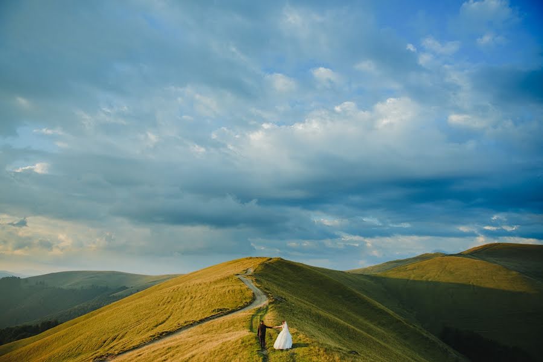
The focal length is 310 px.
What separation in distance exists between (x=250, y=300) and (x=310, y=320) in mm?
10085

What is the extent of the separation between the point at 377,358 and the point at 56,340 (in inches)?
2342

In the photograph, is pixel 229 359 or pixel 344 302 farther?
pixel 344 302

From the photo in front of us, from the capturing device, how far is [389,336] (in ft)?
212

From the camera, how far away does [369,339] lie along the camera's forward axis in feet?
166

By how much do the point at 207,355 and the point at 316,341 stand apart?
10.7m

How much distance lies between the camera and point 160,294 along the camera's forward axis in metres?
65.8

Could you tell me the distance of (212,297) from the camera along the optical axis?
5400 cm

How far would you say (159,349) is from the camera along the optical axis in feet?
118

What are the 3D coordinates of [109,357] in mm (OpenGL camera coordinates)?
(-21349, -23214, -40875)

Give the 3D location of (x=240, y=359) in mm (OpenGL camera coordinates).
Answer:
(-2728, -15553, -27016)

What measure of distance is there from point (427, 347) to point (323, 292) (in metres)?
27.7

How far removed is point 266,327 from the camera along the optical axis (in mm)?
31562

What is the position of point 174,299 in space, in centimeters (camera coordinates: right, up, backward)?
(-1838, -2257, -5916)

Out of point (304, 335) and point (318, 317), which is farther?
point (318, 317)

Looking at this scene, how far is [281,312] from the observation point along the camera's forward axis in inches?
1732

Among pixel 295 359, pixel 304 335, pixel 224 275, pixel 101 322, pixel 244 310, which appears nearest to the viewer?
pixel 295 359

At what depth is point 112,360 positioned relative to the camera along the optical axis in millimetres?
39250

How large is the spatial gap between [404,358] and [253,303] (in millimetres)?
27253

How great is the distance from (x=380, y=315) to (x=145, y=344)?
56972mm

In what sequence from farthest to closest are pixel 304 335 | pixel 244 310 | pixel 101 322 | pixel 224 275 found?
pixel 224 275 → pixel 101 322 → pixel 244 310 → pixel 304 335

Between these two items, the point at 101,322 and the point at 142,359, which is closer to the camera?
the point at 142,359

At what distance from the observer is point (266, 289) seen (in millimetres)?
58688
